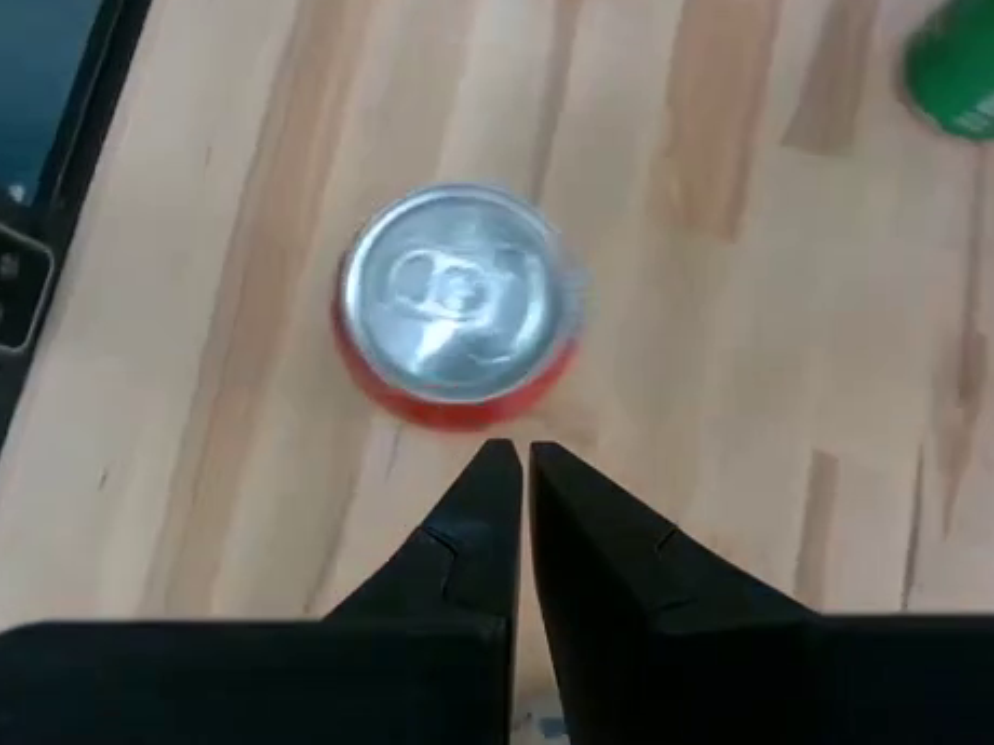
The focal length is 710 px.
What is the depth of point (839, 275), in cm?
29.7
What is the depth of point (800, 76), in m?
0.31
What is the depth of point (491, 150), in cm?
30.2
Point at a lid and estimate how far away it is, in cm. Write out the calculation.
Location: (459, 307)
Edges: (345, 327), (560, 262)
Apparent size = sqrt((560 - 345)^2 + (327 - 262)^2) = 225 px
Real size: about 5.4 cm
Depth = focal length * real size / apparent size = 710 * 5.4 / 225 = 17.0 cm
